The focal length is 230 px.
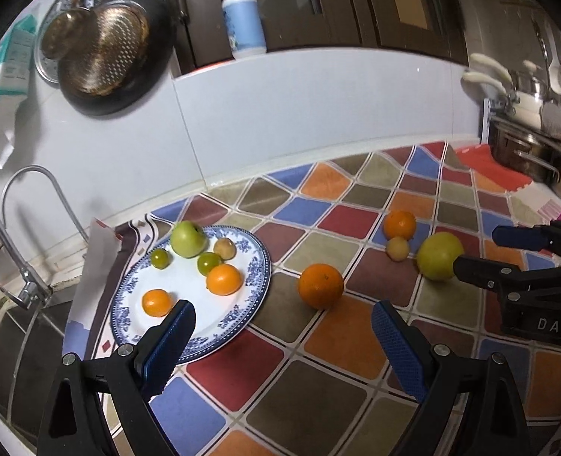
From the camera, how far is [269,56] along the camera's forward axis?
29.5 centimetres

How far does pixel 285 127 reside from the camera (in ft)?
1.206

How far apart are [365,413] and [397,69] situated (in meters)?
0.521

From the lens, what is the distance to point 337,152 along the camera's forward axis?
402mm

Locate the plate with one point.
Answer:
(248,303)

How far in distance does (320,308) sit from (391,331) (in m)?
0.114

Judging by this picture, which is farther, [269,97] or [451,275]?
[269,97]

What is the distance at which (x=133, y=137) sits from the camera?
31.3cm

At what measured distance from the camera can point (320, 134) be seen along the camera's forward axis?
0.386 m

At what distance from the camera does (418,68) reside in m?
0.331

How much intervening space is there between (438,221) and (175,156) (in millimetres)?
422

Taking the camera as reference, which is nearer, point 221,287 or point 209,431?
point 209,431

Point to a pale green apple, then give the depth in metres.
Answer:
(187, 239), 0.281 metres

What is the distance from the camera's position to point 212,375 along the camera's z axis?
16.2cm

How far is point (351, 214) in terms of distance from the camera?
31.7cm

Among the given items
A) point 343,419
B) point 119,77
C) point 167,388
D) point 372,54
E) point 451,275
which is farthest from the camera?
point 372,54

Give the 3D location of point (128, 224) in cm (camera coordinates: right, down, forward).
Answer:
(-27.7, -0.9, 35.7)

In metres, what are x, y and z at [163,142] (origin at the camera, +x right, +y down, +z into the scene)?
(-0.196, -0.145, 0.333)

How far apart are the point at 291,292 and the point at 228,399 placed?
121 mm
